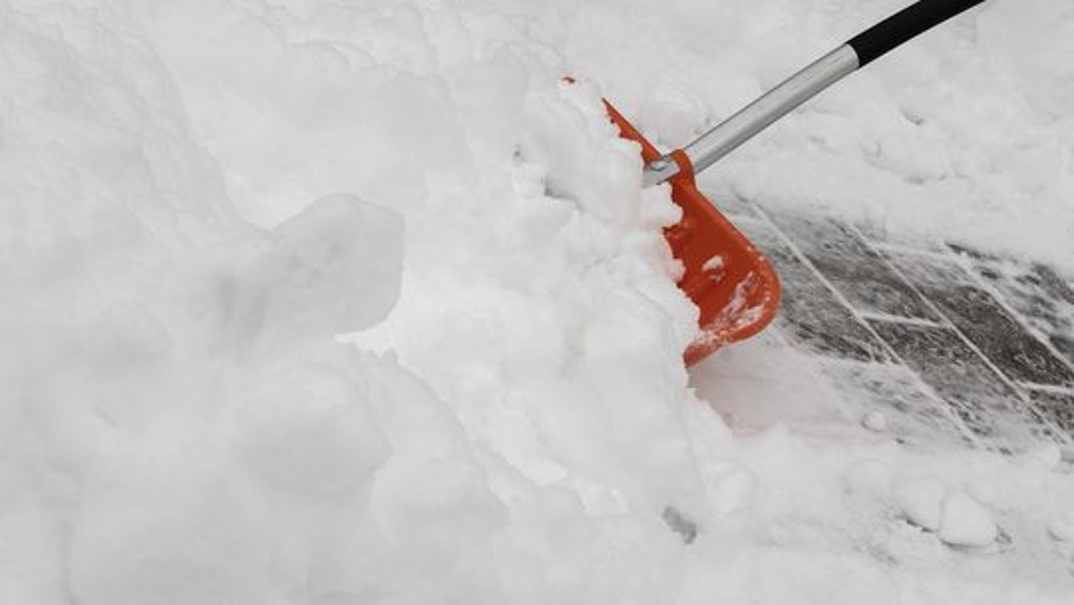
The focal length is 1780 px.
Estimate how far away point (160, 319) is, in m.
1.75
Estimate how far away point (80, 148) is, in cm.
184.4
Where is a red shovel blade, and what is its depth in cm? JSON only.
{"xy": [713, 261], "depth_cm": 255.4}
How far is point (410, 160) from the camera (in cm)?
219.2
